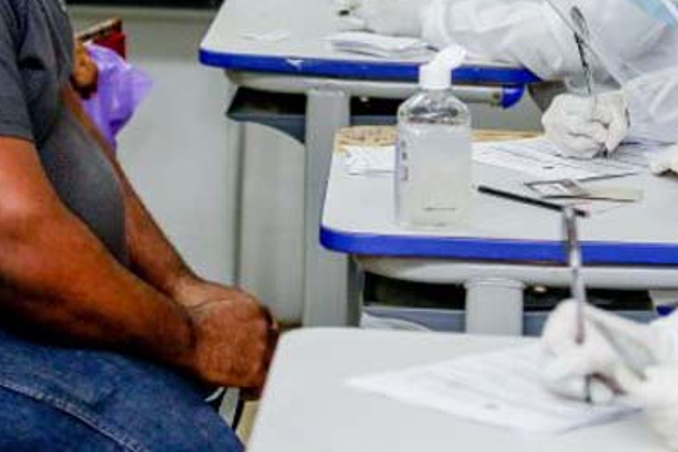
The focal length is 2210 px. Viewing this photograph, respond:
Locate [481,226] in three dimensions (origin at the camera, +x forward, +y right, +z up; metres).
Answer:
(2.52, 0.16, 0.00)

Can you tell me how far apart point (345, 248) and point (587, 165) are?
1.57 ft

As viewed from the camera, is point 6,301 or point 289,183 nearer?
point 6,301

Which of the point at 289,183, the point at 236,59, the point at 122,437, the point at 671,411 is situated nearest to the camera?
the point at 671,411

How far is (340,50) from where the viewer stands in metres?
3.61

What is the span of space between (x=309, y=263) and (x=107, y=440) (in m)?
1.20

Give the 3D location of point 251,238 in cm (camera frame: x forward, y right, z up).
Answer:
(482, -19, -3)

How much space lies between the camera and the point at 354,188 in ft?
8.74

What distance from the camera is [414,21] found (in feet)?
12.3

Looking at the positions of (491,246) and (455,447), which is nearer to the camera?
(455,447)

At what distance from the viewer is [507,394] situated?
189 centimetres

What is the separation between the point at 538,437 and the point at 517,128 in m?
2.74

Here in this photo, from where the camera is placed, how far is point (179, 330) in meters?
2.51

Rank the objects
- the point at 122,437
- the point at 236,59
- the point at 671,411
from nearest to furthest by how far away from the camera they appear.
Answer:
the point at 671,411
the point at 122,437
the point at 236,59

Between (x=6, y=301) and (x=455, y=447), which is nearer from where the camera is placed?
(x=455, y=447)

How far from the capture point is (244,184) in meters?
4.75

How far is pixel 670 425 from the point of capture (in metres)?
1.76

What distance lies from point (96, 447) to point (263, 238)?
8.17 ft

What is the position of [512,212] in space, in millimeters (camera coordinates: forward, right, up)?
(2585, 202, 16)

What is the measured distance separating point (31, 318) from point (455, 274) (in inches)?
19.1

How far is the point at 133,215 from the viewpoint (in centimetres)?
287

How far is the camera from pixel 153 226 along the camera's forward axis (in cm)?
289

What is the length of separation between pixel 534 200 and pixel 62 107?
572 millimetres
